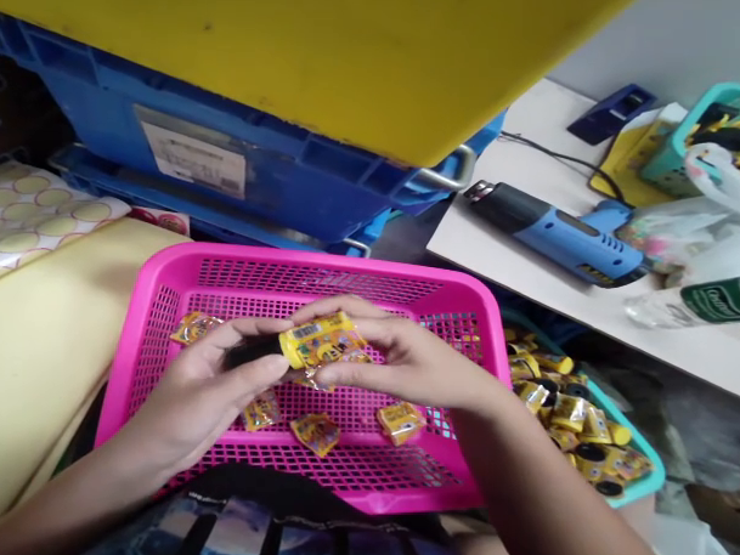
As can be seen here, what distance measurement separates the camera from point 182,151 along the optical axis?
33.2cm

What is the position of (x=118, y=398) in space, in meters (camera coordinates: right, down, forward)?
(-0.184, 0.120, 0.254)

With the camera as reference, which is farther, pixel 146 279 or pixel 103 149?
pixel 103 149

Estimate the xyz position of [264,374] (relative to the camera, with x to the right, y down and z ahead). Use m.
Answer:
(-0.061, 0.074, 0.218)

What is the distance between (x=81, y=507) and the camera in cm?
18.6

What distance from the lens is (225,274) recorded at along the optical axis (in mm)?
362

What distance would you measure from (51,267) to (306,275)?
0.864 ft

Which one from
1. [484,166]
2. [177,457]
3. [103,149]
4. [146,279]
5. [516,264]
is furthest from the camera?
[484,166]

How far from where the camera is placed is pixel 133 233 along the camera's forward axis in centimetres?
39.2

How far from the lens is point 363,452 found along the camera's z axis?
1.324 feet

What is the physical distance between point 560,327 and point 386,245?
0.346 metres

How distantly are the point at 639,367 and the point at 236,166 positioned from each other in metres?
0.843

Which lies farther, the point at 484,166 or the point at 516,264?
the point at 484,166

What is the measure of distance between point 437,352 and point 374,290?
19.7cm

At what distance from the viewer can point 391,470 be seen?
384 mm

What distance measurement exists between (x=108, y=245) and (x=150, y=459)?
0.979ft

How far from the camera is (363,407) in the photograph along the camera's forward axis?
43.8 centimetres

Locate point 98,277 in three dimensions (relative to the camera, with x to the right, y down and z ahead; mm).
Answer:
(-277, 2, 340)

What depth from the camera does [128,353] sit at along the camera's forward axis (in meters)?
0.265

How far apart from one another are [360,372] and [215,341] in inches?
3.77

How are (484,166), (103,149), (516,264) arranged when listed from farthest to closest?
(484,166), (516,264), (103,149)

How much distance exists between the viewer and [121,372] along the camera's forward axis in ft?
0.854

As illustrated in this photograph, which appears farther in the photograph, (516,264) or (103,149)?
(516,264)
